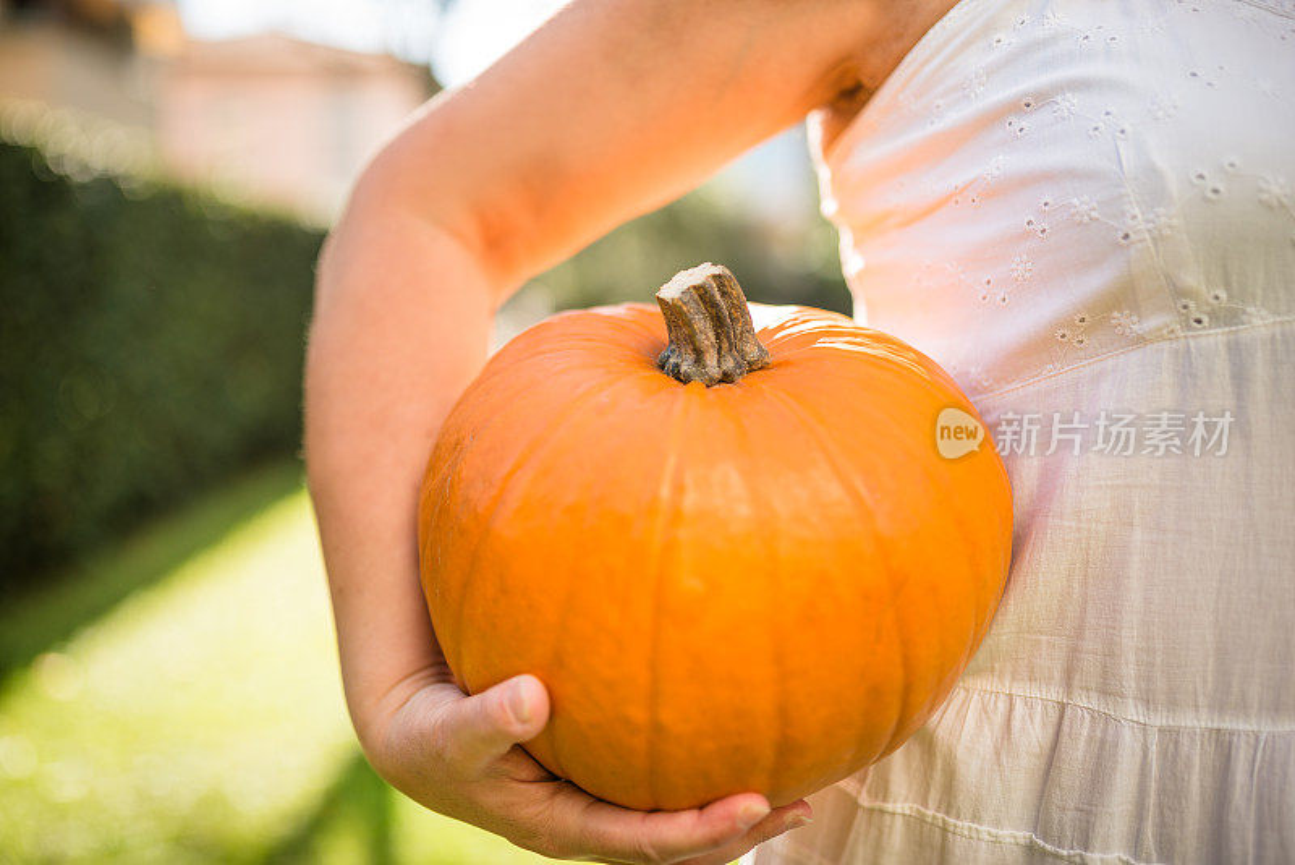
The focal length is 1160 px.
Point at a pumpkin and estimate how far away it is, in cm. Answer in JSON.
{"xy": [711, 541], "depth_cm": 47.2}
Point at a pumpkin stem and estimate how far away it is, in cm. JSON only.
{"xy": [708, 328], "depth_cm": 53.9}
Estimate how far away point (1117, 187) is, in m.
0.50
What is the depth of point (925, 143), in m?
0.56
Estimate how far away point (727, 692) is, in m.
0.48
